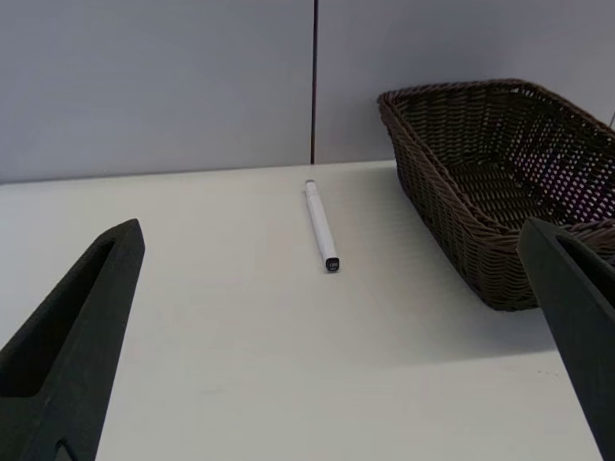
* **distance camera to point (37,62) (centimetres):** 54.9
* **the black marker at (322,224) range from camera (centimetres):** 52.6
* **camera depth of point (339,366) (centimetres):** 38.5
* **more remote of the dark brown basket at (536,180) and point (227,368):** dark brown basket at (536,180)
* **est. distance the dark brown basket at (536,180) to the black marker at (322,224) (centimetres):** 25.1
* **point (499,167) distance from viewpoint (centimetres):** 62.6
* **point (37,62) / point (499,167) distance (centimetres):** 54.0
